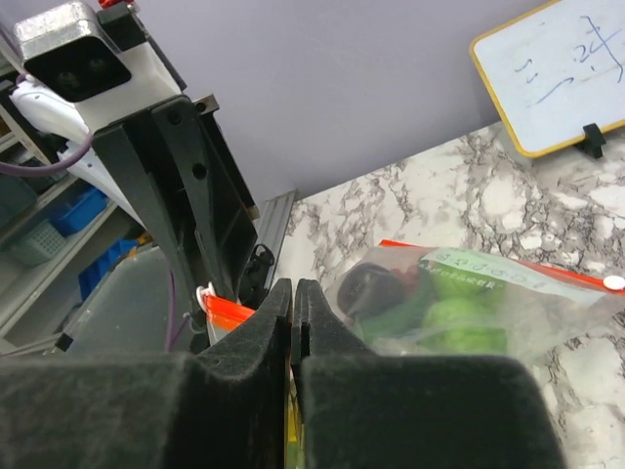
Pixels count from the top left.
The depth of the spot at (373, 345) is 275 mm.
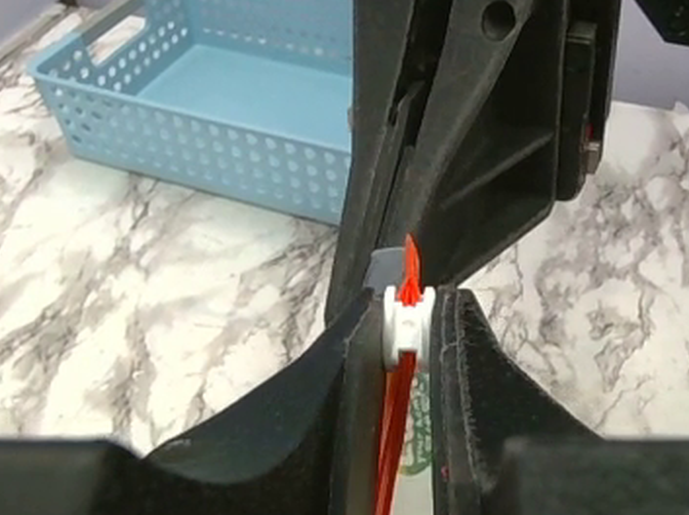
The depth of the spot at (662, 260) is 543 mm.
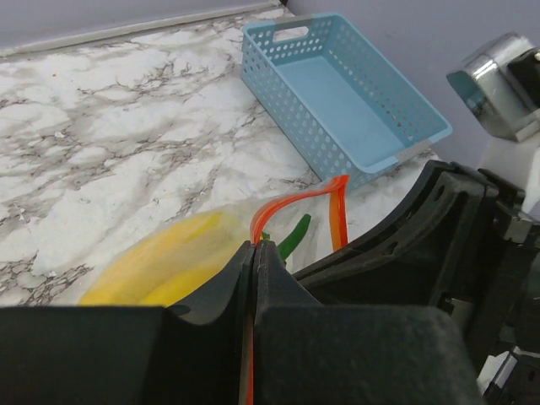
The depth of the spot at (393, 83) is 544 mm.
